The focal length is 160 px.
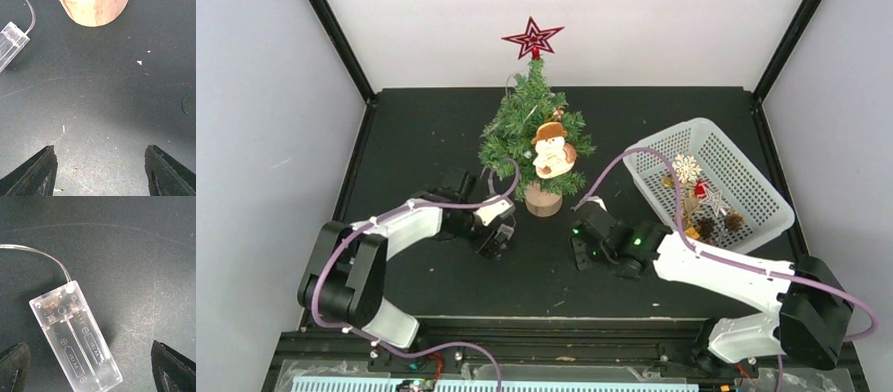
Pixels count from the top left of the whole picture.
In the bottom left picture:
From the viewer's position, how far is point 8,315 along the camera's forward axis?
106 mm

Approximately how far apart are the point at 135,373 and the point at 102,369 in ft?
0.124

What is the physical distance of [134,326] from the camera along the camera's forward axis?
0.130 metres

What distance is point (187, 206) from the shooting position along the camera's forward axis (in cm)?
14.6

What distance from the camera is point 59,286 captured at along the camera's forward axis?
11.6 centimetres

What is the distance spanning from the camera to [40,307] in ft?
0.323

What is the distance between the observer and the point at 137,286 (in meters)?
0.131

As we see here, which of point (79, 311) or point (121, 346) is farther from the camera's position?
point (121, 346)

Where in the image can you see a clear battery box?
(75, 336)

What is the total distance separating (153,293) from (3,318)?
11.5 centimetres

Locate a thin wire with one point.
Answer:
[20,247]

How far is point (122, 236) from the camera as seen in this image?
129 mm

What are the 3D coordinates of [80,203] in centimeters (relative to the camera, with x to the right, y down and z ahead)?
(-1.3, -6.9, 12.1)

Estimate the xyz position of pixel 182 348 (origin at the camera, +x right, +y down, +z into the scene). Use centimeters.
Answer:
(7.3, 4.7, 14.1)

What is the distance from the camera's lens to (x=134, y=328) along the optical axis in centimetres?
13.0

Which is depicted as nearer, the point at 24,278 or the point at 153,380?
the point at 24,278

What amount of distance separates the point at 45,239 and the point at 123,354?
10.5cm

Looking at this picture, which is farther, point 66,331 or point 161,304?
point 161,304

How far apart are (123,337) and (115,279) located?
0.046 metres
